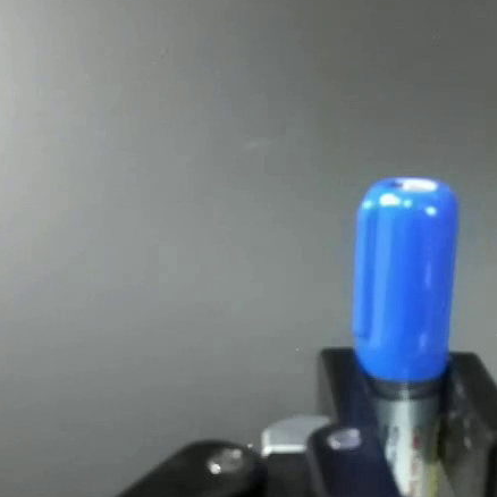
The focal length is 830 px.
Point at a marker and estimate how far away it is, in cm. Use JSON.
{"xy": [409, 205], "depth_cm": 15.5}
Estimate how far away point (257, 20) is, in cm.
36.1
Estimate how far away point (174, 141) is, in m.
0.354
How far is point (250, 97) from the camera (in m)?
0.355
